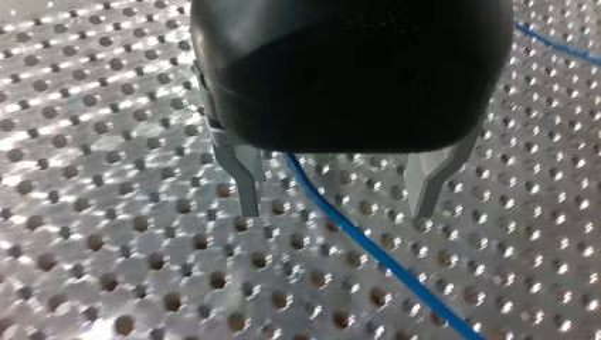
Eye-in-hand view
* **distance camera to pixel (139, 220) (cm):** 19.9
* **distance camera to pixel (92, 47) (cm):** 24.9
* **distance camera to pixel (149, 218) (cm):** 20.0
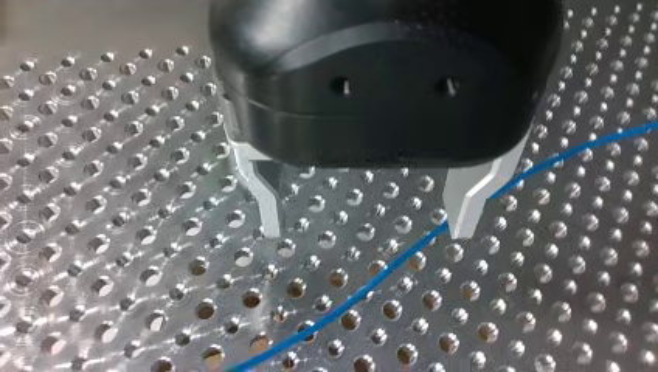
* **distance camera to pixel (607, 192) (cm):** 26.0
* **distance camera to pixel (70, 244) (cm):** 20.8
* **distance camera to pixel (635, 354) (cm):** 21.9
